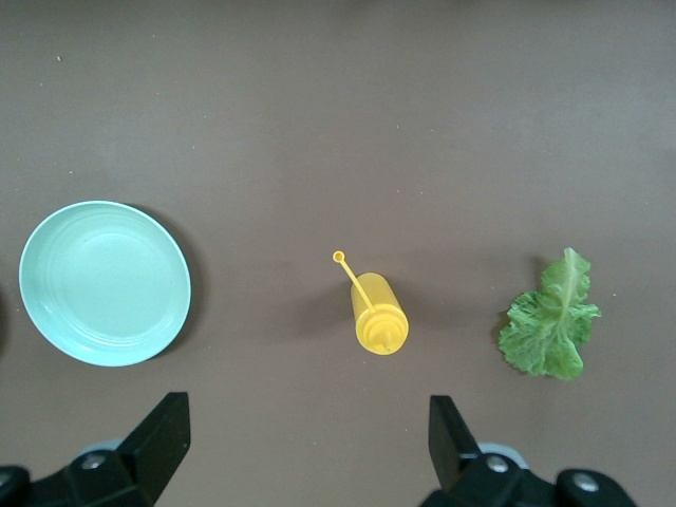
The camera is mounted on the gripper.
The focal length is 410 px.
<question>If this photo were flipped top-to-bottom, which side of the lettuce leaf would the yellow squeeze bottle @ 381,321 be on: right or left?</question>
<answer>left</answer>
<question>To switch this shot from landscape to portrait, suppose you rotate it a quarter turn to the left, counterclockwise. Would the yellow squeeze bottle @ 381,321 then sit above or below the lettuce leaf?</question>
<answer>below</answer>
